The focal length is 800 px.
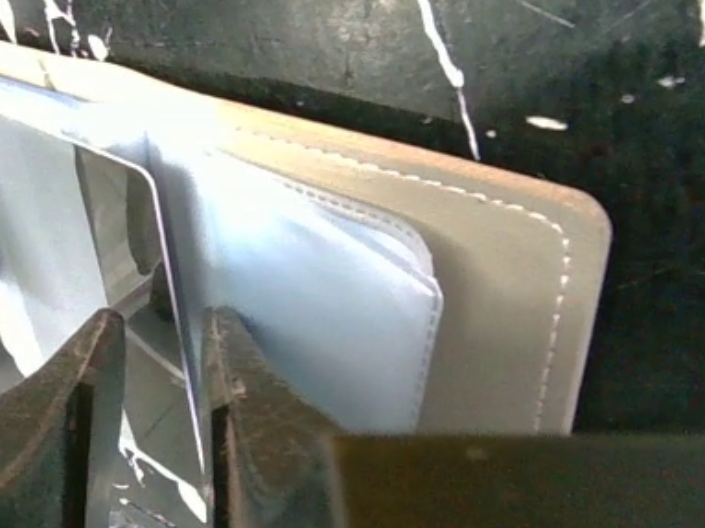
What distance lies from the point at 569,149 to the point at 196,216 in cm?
6.6

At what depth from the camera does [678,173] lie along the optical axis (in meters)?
0.094

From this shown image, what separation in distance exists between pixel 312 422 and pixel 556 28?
0.051m

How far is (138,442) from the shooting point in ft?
0.685

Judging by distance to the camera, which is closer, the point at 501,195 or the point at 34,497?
the point at 34,497

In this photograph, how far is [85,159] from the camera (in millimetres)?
148

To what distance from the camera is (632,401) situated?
0.115 meters

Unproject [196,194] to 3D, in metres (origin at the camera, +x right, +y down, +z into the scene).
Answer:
(-0.027, -0.012, 0.136)

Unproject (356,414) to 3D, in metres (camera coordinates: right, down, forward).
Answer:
(0.000, 0.027, 0.145)

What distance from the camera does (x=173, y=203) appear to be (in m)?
0.141

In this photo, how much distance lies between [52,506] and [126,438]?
123 mm

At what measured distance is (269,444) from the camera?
0.083 m

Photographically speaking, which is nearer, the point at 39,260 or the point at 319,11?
the point at 319,11

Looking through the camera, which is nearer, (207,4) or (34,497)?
(34,497)

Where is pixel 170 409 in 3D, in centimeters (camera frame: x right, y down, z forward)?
(-4.3, 3.4, 18.5)

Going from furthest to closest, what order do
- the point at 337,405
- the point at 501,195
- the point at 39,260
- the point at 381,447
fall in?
1. the point at 39,260
2. the point at 337,405
3. the point at 501,195
4. the point at 381,447

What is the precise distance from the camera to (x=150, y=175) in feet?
0.458

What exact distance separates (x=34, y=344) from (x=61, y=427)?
4.69 inches

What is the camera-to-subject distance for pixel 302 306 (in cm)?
13.7

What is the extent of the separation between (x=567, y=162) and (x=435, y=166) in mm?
17

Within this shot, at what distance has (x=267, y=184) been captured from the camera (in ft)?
0.415

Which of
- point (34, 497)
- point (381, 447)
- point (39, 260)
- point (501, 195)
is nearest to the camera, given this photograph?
point (381, 447)
